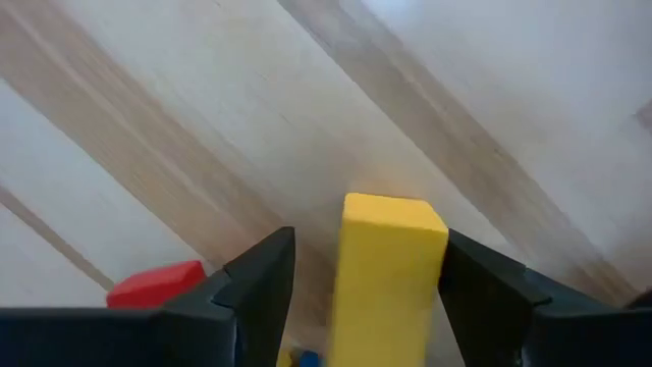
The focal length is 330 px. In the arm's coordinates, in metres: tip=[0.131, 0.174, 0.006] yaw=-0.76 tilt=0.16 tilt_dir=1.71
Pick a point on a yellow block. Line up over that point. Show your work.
Yellow block: pixel (392, 265)
Spot straight below the gripper: (363, 242)
Gap right in the picture ≈ 0.009 m
Gap up in the picture ≈ 0.001 m
Picture right, in the arm's axes = (cos(yaw), sin(yaw)) = (cos(-0.76), sin(-0.76)) = (0.725, -0.689)
Picture up, in the arm's axes = (-sin(yaw), cos(yaw)) = (0.689, 0.725)
Move = gap right * picture right + gap up * picture up = 0.009 * (0.725, -0.689) + 0.001 * (0.689, 0.725) = (0.007, -0.005) m
Goal = tip + move = (0.131, 0.174) + (0.007, -0.005) = (0.138, 0.169) m
Distance to move = sqrt(0.007^2 + (-0.005)^2) = 0.009 m
Lined up to begin with (within 0.02 m)? 0.009 < 0.02, so yes
